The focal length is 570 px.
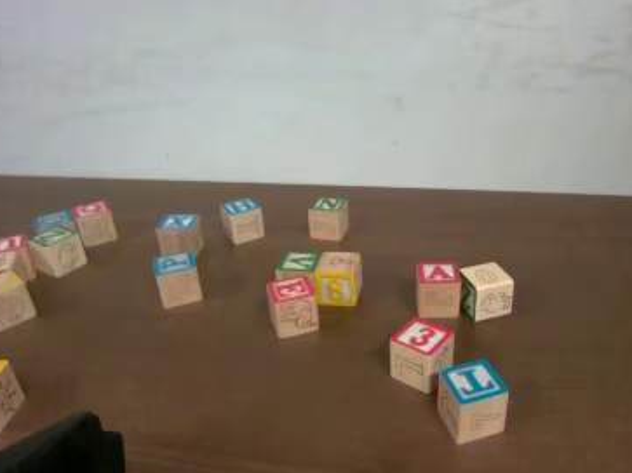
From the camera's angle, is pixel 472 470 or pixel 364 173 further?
pixel 364 173

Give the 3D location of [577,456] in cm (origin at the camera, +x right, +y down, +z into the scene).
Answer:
(14.3, 12.1, 29.1)

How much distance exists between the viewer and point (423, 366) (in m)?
0.336

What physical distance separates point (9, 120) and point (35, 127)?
0.032m

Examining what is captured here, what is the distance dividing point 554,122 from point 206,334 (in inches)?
15.72

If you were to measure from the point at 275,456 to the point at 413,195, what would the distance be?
365mm

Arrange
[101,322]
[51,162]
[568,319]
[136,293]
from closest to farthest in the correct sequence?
[568,319]
[101,322]
[136,293]
[51,162]

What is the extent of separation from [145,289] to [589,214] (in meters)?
0.423

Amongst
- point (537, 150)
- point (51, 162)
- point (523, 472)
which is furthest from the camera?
point (51, 162)

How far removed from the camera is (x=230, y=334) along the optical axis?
41.8 centimetres

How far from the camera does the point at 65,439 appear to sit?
0.085 metres

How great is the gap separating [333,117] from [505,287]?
0.297 metres

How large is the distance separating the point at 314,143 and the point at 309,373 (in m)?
0.323

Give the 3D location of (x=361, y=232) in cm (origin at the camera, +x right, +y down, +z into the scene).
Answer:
(4.5, -0.4, 54.2)

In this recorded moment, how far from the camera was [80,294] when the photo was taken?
0.482 m

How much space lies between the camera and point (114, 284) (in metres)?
0.494

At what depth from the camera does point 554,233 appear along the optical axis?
514 millimetres

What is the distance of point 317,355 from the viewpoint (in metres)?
0.387

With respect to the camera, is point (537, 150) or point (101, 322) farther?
point (537, 150)

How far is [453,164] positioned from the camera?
605 mm

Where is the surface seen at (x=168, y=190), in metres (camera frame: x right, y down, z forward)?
(-0.164, -0.052, 0.666)

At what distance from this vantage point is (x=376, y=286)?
0.459 m

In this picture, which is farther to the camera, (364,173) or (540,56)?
(364,173)
